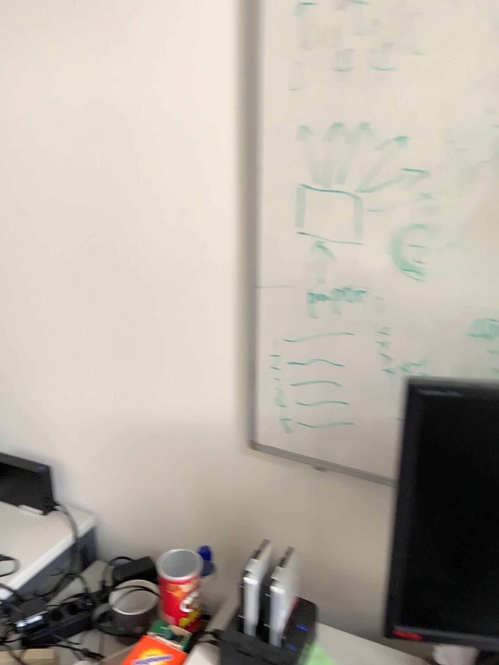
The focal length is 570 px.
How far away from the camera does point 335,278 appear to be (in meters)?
0.94

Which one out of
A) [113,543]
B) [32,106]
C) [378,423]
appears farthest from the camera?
[113,543]

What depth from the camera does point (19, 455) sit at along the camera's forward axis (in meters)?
1.51

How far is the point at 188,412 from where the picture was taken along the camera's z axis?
1.19 m

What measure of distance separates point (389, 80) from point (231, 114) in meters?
0.27

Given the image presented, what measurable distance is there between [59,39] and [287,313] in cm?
69

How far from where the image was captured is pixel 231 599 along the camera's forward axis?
1.15m

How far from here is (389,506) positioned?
3.33 feet

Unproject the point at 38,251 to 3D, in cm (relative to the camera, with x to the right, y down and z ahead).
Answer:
(-47, -18, 127)

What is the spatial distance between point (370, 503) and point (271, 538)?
0.82 feet

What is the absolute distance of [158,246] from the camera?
1.11 meters

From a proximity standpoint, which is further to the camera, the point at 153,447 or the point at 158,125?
the point at 153,447

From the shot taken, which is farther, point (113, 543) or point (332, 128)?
point (113, 543)

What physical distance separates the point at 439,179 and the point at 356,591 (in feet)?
2.58

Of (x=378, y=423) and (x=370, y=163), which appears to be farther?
(x=378, y=423)

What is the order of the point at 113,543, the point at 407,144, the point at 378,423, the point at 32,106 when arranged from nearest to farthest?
1. the point at 407,144
2. the point at 378,423
3. the point at 32,106
4. the point at 113,543

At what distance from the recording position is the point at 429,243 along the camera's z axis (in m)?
0.86

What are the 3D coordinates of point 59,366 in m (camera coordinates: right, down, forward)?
(-0.45, 0.08, 1.34)

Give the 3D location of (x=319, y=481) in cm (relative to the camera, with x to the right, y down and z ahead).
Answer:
(13, 29, 109)

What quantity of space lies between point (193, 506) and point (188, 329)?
0.41 m

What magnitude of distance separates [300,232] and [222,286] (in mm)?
196

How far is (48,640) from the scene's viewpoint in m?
1.15

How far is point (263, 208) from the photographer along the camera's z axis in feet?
3.18
